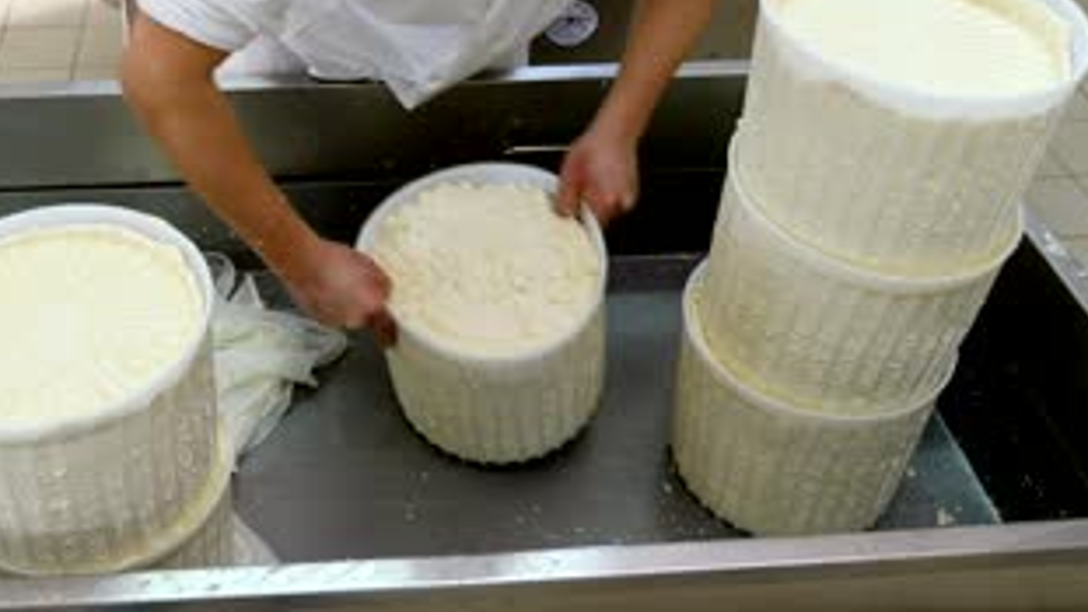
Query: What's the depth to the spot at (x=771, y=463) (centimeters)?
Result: 167.1 cm
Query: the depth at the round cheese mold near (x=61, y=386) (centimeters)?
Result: 137.1 cm
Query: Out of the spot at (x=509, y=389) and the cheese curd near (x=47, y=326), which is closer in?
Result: the cheese curd near (x=47, y=326)
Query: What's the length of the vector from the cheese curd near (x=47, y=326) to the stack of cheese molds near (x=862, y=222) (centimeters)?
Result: 70.2 cm
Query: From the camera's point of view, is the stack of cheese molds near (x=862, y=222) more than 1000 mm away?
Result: yes
